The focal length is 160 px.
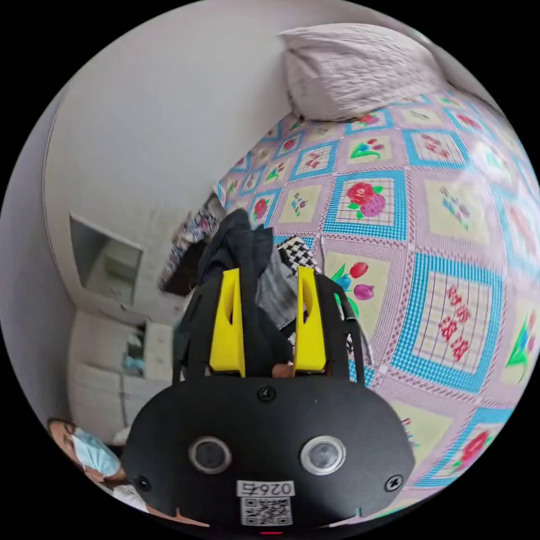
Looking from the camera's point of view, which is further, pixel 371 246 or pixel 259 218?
pixel 259 218

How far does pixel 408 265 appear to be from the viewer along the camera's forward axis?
260 mm

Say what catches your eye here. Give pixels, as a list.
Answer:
- jacket (242, 253)
- bed (450, 225)

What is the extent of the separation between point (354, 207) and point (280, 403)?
49.8cm

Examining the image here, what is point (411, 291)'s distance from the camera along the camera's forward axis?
24.2 centimetres

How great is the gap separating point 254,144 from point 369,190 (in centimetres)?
113.3

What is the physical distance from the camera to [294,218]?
576mm

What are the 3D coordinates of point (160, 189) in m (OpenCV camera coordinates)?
(-0.962, -0.761, 1.095)

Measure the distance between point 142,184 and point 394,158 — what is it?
1.660 m

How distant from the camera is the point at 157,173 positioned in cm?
95.6

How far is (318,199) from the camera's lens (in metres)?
0.520

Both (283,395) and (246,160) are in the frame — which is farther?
(246,160)

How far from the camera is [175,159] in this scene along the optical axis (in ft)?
3.049

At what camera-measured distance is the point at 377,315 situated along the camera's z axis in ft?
0.921

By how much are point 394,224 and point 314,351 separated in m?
0.402

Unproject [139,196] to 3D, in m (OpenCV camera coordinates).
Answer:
(-1.169, -0.716, 1.048)

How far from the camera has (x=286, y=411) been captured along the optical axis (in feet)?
0.131

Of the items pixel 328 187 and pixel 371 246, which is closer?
pixel 371 246
